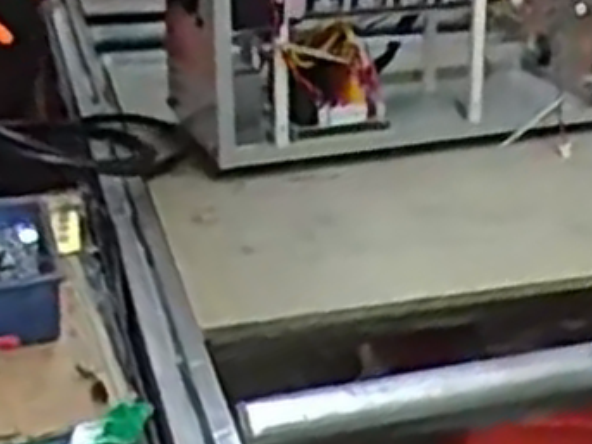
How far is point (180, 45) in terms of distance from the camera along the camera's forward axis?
1.361m

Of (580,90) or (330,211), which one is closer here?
(330,211)

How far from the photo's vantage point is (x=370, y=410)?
889 mm

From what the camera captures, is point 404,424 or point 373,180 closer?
point 404,424

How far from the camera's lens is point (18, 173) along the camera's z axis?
1187 mm

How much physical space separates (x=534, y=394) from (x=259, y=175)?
0.425m

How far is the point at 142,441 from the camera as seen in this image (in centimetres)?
78.9

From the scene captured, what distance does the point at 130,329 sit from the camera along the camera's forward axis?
936mm

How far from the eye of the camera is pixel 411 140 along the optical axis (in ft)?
4.337

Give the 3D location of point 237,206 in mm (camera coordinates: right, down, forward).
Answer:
(-53, -15, 1178)

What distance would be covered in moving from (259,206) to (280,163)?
11.5 cm

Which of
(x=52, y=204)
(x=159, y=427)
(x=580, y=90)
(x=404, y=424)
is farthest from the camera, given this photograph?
(x=580, y=90)

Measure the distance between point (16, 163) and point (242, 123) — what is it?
0.245 metres

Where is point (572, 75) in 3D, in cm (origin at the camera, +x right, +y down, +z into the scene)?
(32.2, -17.1, 140.9)

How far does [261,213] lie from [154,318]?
0.748 feet

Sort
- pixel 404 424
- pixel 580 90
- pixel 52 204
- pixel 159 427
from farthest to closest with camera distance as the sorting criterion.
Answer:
pixel 580 90, pixel 52 204, pixel 404 424, pixel 159 427

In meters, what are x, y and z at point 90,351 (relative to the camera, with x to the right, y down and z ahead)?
(-0.140, 0.089, 0.897)

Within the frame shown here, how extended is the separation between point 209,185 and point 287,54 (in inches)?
6.31

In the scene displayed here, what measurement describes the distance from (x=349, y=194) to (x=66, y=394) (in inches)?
16.68

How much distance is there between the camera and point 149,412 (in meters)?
0.806

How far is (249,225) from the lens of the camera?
112.8cm

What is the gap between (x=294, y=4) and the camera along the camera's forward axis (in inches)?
48.60

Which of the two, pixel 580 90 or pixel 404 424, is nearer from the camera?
pixel 404 424
